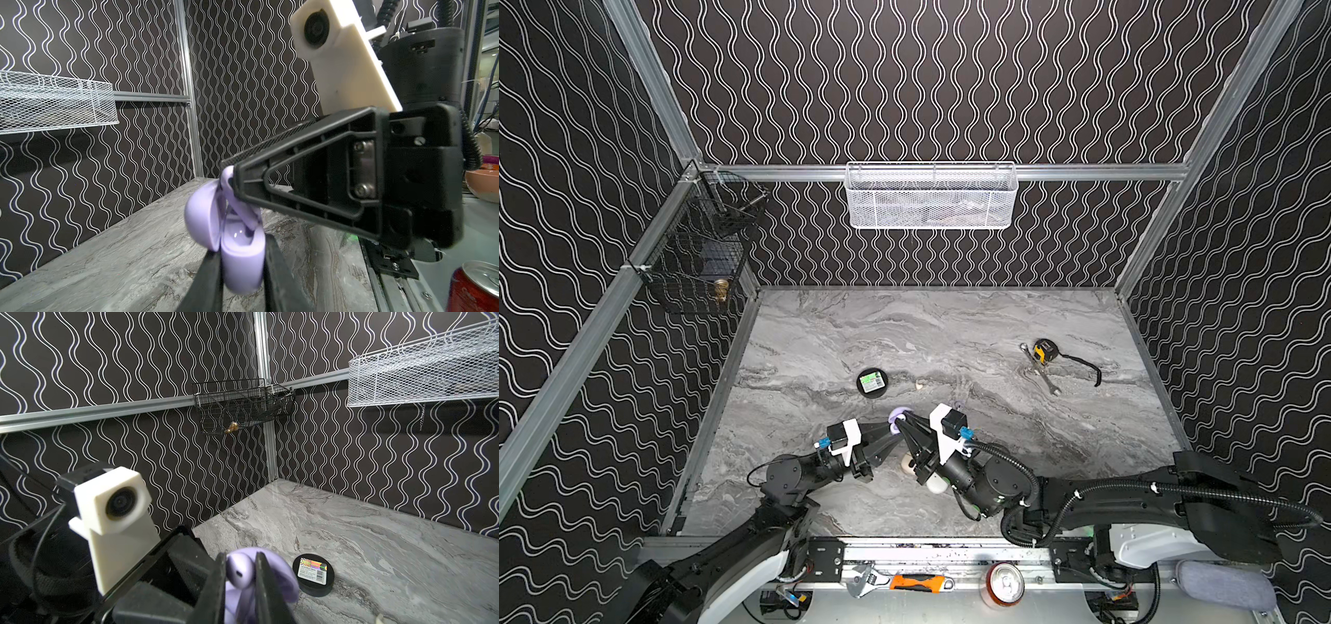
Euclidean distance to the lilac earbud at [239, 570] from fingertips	1.6 cm
